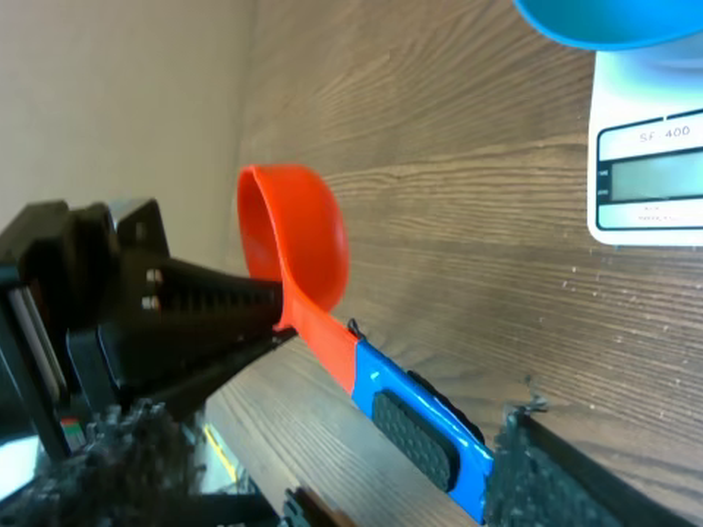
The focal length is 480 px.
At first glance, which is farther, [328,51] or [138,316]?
[328,51]

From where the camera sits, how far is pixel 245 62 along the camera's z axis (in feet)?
2.883

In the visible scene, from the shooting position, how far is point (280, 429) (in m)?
0.614

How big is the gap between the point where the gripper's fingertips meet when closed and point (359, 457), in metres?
0.396

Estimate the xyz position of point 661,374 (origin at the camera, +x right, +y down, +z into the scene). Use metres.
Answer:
(0.158, 0.057, 0.246)

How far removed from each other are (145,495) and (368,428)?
0.392m

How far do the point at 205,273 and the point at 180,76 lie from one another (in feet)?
2.428

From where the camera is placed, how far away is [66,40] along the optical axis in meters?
0.706

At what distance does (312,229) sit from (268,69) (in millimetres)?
711

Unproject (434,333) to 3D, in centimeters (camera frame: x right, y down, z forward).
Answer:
(6.7, 5.7, 39.0)

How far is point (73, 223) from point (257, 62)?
0.774 m

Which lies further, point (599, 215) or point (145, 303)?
point (599, 215)

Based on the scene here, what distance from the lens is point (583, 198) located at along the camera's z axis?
11.50 inches

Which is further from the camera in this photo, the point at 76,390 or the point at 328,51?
the point at 328,51

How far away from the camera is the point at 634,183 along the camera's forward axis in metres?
0.249

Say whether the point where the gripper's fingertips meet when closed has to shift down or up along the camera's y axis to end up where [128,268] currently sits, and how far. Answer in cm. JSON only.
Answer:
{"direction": "up", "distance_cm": 3.2}

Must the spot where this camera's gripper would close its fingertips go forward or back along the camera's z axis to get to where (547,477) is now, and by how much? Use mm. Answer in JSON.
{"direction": "back", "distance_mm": 20}

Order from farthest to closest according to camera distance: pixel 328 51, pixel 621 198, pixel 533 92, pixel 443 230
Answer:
1. pixel 328 51
2. pixel 443 230
3. pixel 533 92
4. pixel 621 198

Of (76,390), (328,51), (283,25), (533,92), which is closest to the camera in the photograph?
(76,390)

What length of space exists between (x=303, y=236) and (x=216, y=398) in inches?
30.11

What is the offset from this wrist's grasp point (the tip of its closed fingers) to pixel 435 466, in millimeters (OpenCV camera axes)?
(20, 6, 1)

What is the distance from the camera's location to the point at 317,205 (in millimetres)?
171

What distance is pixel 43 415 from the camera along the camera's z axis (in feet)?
0.486

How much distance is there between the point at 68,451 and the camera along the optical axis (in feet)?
0.517

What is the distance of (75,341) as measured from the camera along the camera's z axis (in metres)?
0.144

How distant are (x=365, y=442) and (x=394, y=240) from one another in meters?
0.195

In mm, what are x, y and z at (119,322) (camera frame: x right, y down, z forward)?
(-73, 19, 147)
